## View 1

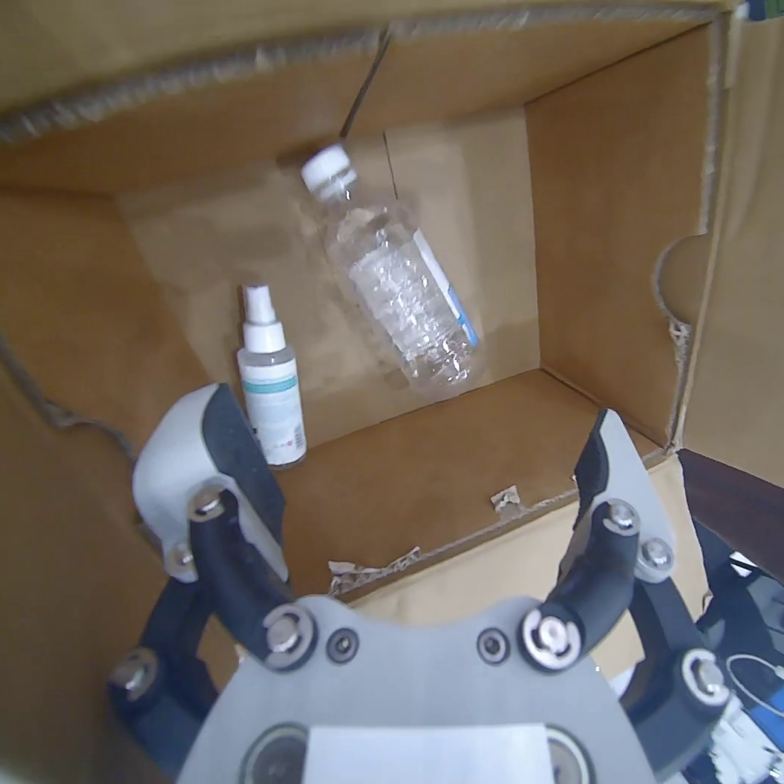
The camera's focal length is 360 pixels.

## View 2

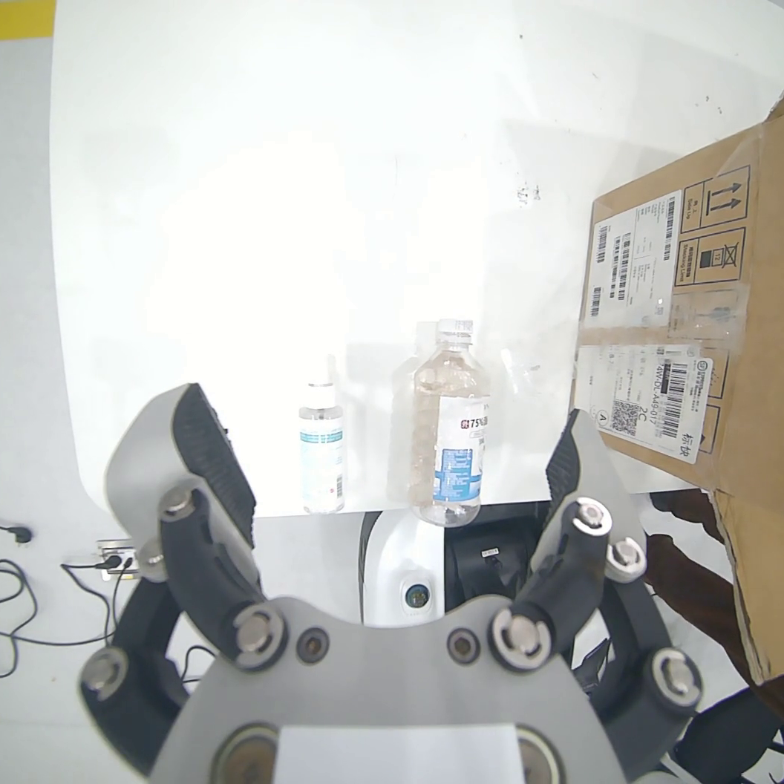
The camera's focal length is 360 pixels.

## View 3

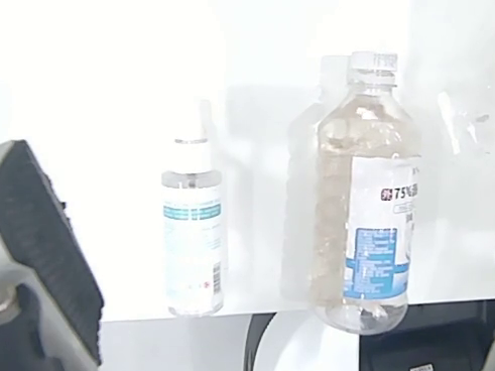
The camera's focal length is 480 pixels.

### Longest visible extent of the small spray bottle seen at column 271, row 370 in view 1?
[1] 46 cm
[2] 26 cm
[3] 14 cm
3

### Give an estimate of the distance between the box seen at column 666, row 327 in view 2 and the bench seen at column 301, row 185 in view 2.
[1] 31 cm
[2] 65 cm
1

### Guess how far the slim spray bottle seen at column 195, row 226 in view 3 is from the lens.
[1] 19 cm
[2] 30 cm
2

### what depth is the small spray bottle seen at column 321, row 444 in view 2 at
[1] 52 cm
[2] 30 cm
2

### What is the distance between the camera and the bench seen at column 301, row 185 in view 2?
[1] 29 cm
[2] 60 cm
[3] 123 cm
1

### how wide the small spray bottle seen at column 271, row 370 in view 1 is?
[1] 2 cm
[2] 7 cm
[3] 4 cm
3

